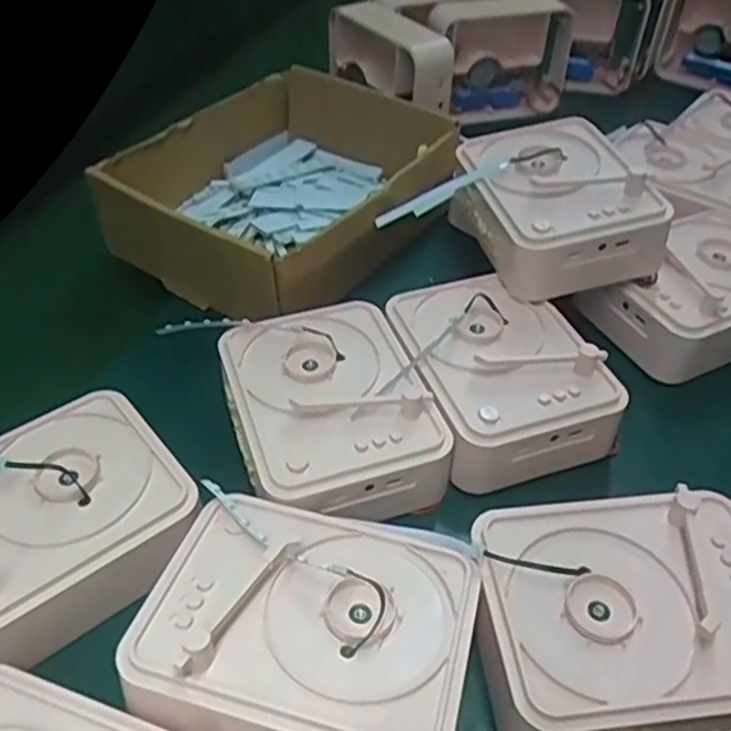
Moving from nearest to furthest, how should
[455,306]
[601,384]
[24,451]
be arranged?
[24,451] < [601,384] < [455,306]

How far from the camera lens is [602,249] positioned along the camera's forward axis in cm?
40.8

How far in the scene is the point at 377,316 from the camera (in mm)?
419

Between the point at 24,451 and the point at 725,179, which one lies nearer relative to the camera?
the point at 24,451

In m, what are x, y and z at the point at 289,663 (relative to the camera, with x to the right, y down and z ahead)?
(-0.028, 0.111, 0.268)

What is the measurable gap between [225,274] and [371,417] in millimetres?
144

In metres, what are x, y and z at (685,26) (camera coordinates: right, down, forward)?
(0.322, -0.342, 0.726)

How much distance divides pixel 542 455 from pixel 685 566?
0.089 m

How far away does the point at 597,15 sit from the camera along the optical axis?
26.74 inches

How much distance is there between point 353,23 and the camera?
596 millimetres

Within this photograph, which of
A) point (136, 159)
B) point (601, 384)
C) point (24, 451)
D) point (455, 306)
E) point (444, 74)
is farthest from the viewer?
point (444, 74)

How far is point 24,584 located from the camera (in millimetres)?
298

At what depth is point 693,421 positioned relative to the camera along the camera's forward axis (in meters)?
0.416

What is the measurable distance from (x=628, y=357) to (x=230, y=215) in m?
0.303

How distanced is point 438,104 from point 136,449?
39.6cm

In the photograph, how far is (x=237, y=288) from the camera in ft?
1.460

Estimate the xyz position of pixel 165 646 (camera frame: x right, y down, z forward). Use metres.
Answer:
(-0.074, 0.104, 0.268)

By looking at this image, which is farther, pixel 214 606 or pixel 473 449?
pixel 473 449

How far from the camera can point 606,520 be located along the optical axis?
12.69 inches

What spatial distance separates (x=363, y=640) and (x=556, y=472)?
0.162 meters

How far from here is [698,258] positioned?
0.460m

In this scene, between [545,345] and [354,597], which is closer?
[354,597]

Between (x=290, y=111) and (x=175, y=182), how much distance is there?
0.433ft
